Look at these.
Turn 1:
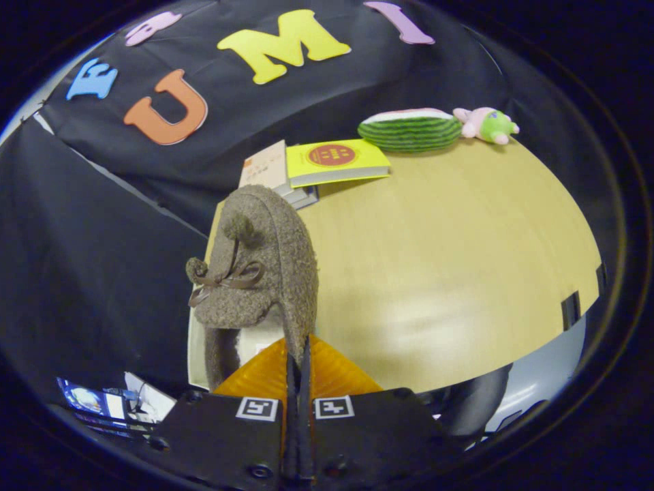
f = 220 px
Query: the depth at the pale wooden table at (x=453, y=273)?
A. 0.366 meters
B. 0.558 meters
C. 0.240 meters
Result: A.
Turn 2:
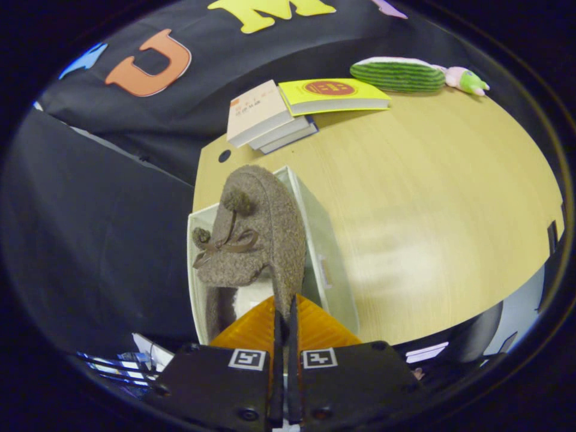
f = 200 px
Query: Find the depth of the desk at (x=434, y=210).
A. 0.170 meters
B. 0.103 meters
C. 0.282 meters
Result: C.
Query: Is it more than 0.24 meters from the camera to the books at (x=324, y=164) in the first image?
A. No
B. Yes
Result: B.
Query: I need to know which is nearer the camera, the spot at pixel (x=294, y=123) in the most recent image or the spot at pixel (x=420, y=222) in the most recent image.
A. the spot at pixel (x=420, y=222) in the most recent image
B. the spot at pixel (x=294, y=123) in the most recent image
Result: A.
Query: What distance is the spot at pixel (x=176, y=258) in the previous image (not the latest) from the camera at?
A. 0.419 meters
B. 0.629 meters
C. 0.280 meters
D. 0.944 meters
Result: D.
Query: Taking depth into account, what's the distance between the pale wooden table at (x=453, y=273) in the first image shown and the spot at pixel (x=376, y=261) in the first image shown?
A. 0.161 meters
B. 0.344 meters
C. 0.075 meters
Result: A.
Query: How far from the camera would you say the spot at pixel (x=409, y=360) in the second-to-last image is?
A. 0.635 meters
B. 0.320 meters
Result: B.
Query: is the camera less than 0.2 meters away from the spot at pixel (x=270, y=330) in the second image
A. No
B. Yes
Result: B.
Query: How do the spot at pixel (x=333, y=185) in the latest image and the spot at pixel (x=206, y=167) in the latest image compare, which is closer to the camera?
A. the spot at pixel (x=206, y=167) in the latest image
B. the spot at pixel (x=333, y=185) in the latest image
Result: B.
